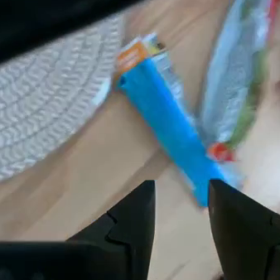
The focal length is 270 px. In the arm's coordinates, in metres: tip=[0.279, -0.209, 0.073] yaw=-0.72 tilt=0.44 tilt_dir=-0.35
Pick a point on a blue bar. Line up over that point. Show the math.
Blue bar: at (170, 127)
Spot straight below the gripper: (128, 154)
Offset right in the picture: about 0.026 m
Offset up in the picture: about 0.017 m
Picture right, in the arm's axes = (cos(yaw), sin(yaw)) = (cos(-0.72), sin(-0.72)) = (0.752, -0.659)
Picture up, in the arm's axes = (-sin(yaw), cos(yaw)) = (0.659, 0.752)
Move = offset right * picture right + offset up * picture up = 0.026 * (0.752, -0.659) + 0.017 * (0.659, 0.752) = (0.031, -0.004) m
New position = tip + move = (0.279, -0.209) + (0.031, -0.004) = (0.310, -0.213) m
Distance to move = sqrt(0.031^2 + (-0.004)^2) = 0.031 m
Lined up to begin with (within 0.02 m)? 0.031 >= 0.02, so no
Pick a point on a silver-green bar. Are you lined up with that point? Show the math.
Silver-green bar: at (236, 85)
Spot straight below the gripper: (128, 154)
Offset right in the picture: about 0.072 m
Offset up in the picture: about 0.044 m
Picture right, in the arm's axes = (cos(yaw), sin(yaw)) = (cos(-0.72), sin(-0.72)) = (0.752, -0.659)
Picture up, in the arm's axes = (-sin(yaw), cos(yaw)) = (0.659, 0.752)
Move = offset right * picture right + offset up * picture up = 0.072 * (0.752, -0.659) + 0.044 * (0.659, 0.752) = (0.083, -0.014) m
New position = tip + move = (0.279, -0.209) + (0.083, -0.014) = (0.362, -0.223) m
Distance to move = sqrt(0.083^2 + (-0.014)^2) = 0.084 m
Lined up (within 0.02 m)? 0.084 >= 0.02, so no
